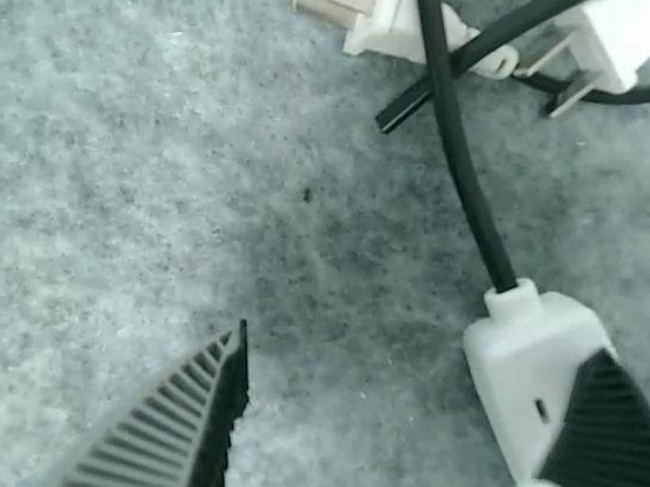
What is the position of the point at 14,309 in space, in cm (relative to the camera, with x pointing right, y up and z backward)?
(-7.9, -1.7, -13.3)

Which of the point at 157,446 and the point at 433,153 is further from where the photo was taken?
the point at 433,153

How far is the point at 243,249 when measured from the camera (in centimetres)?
13.5

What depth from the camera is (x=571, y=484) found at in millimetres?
77

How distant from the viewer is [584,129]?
0.137 metres

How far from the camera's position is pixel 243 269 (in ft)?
0.443

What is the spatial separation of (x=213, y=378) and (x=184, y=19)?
8.6 cm

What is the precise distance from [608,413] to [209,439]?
0.068m

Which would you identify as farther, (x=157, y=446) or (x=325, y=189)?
(x=325, y=189)

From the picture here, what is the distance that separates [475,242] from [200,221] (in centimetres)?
7.0

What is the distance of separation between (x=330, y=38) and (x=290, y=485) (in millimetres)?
115

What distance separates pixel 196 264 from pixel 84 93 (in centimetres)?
5.0

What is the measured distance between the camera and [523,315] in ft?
0.396

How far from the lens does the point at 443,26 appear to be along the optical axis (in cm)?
11.4

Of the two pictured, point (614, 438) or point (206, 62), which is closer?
point (614, 438)

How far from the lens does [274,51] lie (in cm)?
13.1

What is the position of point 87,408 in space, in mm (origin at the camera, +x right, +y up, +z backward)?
(-62, -43, -136)

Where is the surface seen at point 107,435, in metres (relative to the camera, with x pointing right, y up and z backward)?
(-0.035, -0.031, -0.084)

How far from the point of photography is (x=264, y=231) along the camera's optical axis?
0.442 feet

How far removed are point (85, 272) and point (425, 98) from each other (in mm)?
95

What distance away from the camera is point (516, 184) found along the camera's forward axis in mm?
137
